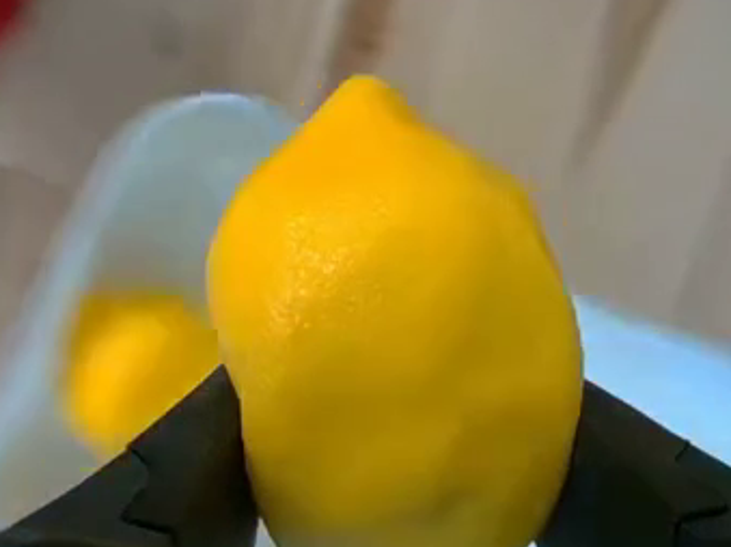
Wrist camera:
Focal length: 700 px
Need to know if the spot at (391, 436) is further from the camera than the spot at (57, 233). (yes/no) No.
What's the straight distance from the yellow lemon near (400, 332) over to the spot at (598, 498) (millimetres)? 29 mm.
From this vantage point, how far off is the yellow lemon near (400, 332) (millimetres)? 73 mm.
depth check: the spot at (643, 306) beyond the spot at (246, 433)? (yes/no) Yes.
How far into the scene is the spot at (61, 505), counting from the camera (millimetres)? 62 mm.
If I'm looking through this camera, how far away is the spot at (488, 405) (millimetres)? 76 mm.
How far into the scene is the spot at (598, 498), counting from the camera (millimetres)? 77 mm.
